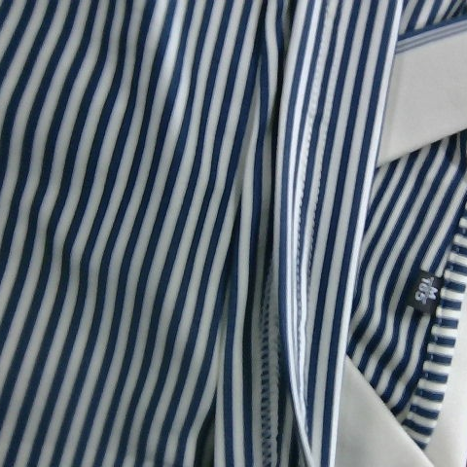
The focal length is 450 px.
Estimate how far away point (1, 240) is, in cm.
13.1
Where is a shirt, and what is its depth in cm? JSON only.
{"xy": [225, 187], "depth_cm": 14.6}
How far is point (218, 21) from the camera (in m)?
0.146
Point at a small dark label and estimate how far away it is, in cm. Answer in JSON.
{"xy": [423, 297], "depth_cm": 16.3}
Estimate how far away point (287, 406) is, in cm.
14.4
